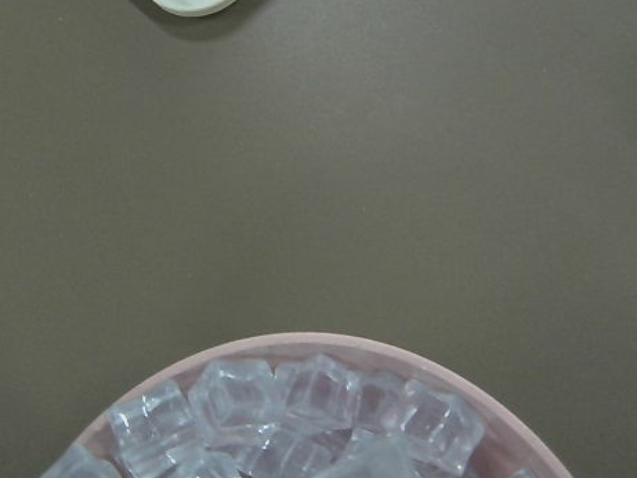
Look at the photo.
[request] Tell me the distance between the surface at column 625, row 167 and the surface at column 297, row 268. Use centimetres. Reply in plain English.
[reply] The actual distance between the surface at column 625, row 167 and the surface at column 297, row 268 is close to 16.8 cm.
[request] Which one is farther, camera-wise: the surface at column 375, row 359 or the surface at column 625, row 167? Reply in plain English.
[reply] Of the surface at column 375, row 359 and the surface at column 625, row 167, the camera is farther from the surface at column 625, row 167.
[request] From the surface at column 553, row 4, how far is the surface at column 375, row 359? Use centimetres. Reply in plain English.
[reply] The surface at column 553, row 4 and the surface at column 375, row 359 sit about 22.8 cm from each other.
[request] Depth order question: does the surface at column 297, row 268 come after the surface at column 377, row 415 going away from the camera?
[reply] Yes.
[request] Quick check: how far is the surface at column 377, row 415 from the surface at column 487, row 339? Use centimetres. Reply in plain English.
[reply] The Euclidean distance from the surface at column 377, row 415 to the surface at column 487, row 339 measures 9.6 cm.
